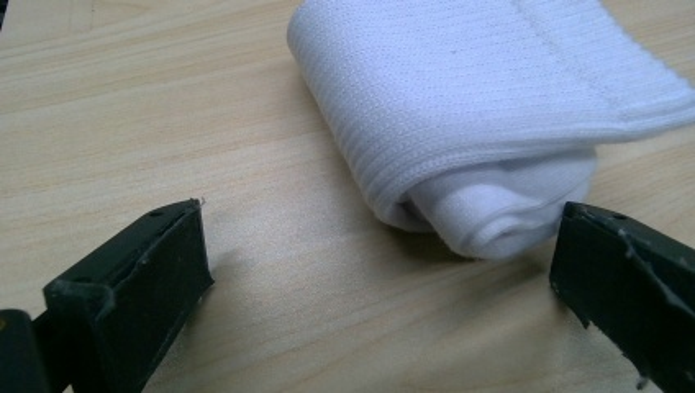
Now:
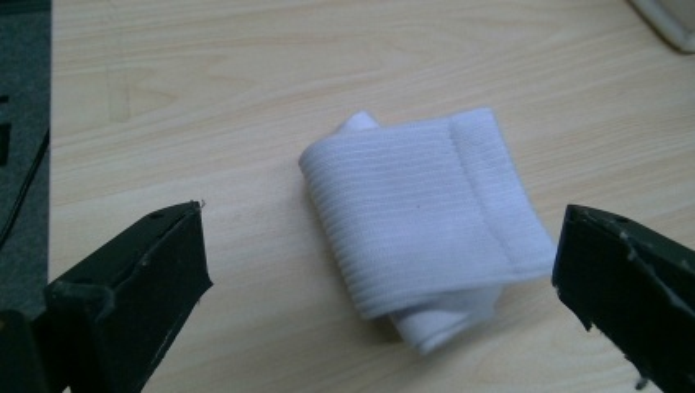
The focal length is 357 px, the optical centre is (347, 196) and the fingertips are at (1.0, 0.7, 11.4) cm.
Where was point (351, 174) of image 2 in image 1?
[353, 22]
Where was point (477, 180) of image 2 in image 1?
[540, 16]
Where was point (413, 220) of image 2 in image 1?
[448, 65]
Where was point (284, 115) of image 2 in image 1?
[276, 20]
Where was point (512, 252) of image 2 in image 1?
[612, 92]
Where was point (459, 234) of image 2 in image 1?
[521, 77]
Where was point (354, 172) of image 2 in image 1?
[358, 20]
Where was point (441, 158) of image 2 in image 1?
[484, 1]
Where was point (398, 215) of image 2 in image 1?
[424, 60]
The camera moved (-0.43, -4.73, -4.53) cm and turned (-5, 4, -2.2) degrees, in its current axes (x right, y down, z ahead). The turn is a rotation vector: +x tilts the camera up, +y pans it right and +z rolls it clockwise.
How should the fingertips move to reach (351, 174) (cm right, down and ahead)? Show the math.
In image 1: (353, 22)
Lens distortion: small
Without the rotation = (353, 22) rotated by (5, -4, 2.2) degrees = (335, -19)
Disparity in y = -19 − 174 = -193 px
Pixels from centre = -19 − 196 = -215 px
Depth = (focal length × move down − pixels from centre × move ahead) / disparity = (357 × (-4.73) − (-215) × (-4.53)) / (-193) = (-1688.61 − 973.95) / (-193) = -2662.56 / (-193) = 13.8 cm
Right of the camera = (x − centre x) × depth / focal length = (351 − 347) × 13.8 / 357 = 0.2 cm
Down from the camera = (y − centre y) × depth / focal length = (174 − 196) × 13.8 / 357 = -0.9 cm
Offset = (right, down, depth) − fingertips = (0.2, -0.9, 13.8) − (1.0, 0.7, 11.4) = (-0.8, -1.6, 2.4) cm
Between the fingers? no
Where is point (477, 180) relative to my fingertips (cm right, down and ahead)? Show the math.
In image 1: (540, 16)
Lens distortion: small
Without the rotation = (540, 16) rotated by (5, -4, 2.2) degrees = (524, -10)
Disparity in y = -10 − 180 = -190 px
Pixels from centre = -10 − 196 = -206 px
Depth = (focal length × move down − pixels from centre × move ahead) / disparity = (357 × (-4.73) − (-206) × (-4.53)) / (-190) = (-1688.61 − 933.18) / (-190) = -2621.79 / (-190) = 13.8 cm
Right of the camera = (x − centre x) × depth / focal length = (477 − 347) × 13.8 / 357 = 5.0 cm
Down from the camera = (y − centre y) × depth / focal length = (180 − 196) × 13.8 / 357 = -0.6 cm
Offset = (right, down, depth) − fingertips = (5.0, -0.6, 13.8) − (1.0, 0.7, 11.4) = (4.0, -1.3, 2.4) cm
Between the fingers? no
